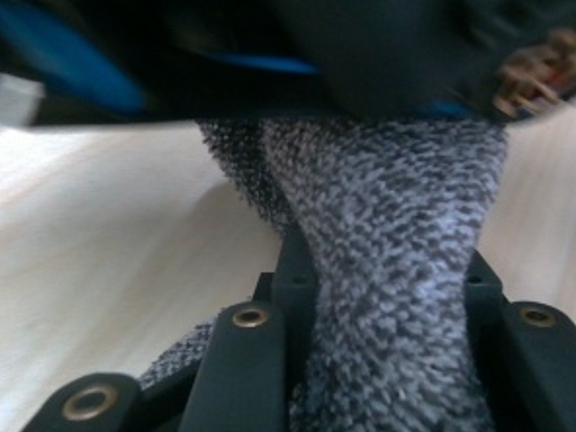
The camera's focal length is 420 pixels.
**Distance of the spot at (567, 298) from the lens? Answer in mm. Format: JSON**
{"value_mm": 142}

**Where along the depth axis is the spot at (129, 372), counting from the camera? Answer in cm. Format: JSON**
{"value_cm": 11.1}

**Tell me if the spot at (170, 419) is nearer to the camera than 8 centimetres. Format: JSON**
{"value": true}

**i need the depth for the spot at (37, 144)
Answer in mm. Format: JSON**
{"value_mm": 143}

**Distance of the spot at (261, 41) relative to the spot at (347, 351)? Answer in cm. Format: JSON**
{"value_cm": 4.4}

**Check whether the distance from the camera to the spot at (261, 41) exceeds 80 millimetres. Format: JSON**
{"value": false}

